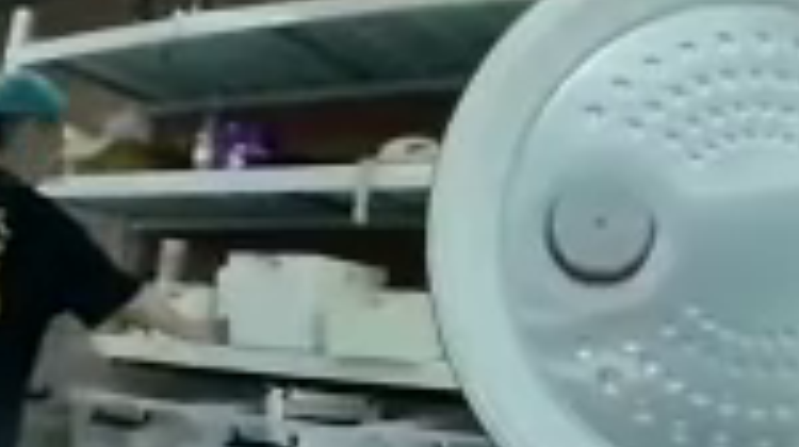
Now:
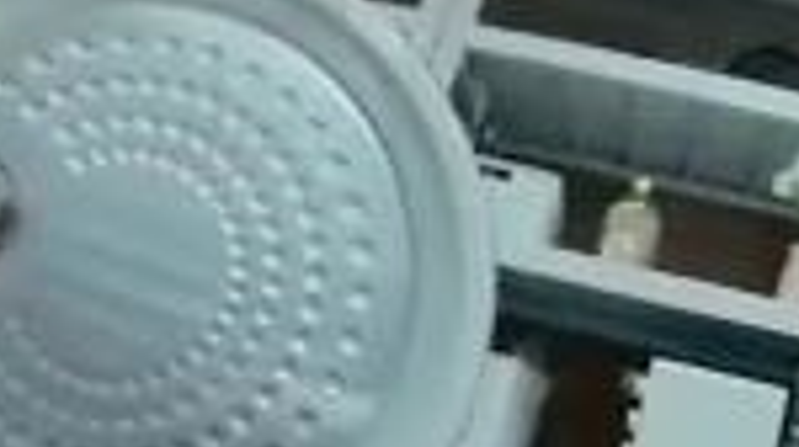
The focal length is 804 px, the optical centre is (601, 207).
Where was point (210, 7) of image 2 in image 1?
[743, 0]
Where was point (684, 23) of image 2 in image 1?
out of view
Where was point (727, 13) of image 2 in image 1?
out of view
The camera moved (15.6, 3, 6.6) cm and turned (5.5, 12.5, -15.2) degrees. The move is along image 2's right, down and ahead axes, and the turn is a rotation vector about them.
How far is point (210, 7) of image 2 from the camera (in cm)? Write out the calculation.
Same point in image 1: (743, 0)
Lens distortion: too large to triangulate
Depth by eye ≈ 29.2 cm
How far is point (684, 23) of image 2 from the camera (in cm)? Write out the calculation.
Same point in image 1: out of view, so can't triangulate
Depth by eye ≈ 229.6 cm
